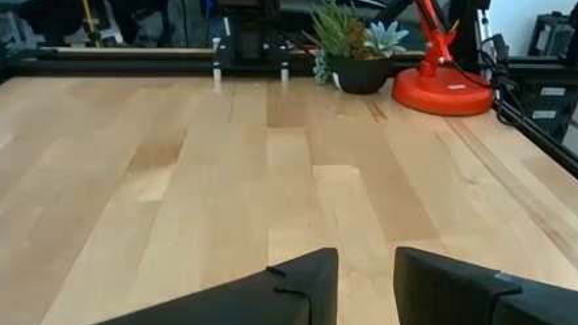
Tell me how far it is between the spot at pixel (439, 11) and the spot at pixel (351, 180).
Options: 23.6 cm | 89.0 cm | 36.8 cm | 57.2 cm
Answer:
36.8 cm
Is it the spot at pixel (423, 235) or the spot at pixel (182, 96) that's farther from the camera?
Options: the spot at pixel (423, 235) | the spot at pixel (182, 96)
Answer:
the spot at pixel (182, 96)
What is the distance between the camera and the spot at pixel (290, 0)?
Options: 63.1 cm | 42.2 cm | 28.3 cm | 94.2 cm
Answer:
94.2 cm
What is the distance between the camera and the spot at pixel (172, 287)?
Options: 28.6 cm | 40.9 cm
Answer:
28.6 cm
